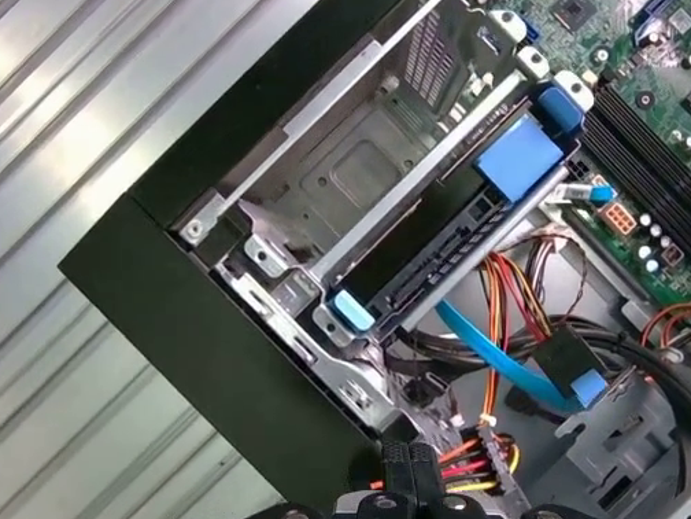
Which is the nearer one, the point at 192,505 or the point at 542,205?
the point at 542,205

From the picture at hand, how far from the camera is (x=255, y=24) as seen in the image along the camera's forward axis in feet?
1.17

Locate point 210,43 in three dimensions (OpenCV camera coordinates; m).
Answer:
(-0.088, -0.142, 0.359)

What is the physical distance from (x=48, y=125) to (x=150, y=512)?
0.27 meters

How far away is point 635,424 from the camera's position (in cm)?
29.2

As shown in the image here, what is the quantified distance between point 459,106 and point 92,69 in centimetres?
24.4

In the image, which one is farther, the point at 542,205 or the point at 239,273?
the point at 542,205

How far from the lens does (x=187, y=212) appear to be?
0.616ft

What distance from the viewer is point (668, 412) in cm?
29.0

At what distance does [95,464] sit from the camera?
0.37 m

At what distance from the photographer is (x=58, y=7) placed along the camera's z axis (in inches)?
14.26

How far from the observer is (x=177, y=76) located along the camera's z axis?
0.36 m

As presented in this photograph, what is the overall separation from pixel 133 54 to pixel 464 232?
0.27 m

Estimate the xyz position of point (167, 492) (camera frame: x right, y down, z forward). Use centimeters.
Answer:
(-11.9, 15.6, 37.0)

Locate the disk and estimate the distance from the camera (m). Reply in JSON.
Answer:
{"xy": [446, 261], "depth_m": 0.207}

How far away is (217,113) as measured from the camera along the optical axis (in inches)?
7.22

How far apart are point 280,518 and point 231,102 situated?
13.2 centimetres

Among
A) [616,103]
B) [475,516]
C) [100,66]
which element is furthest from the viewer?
[100,66]
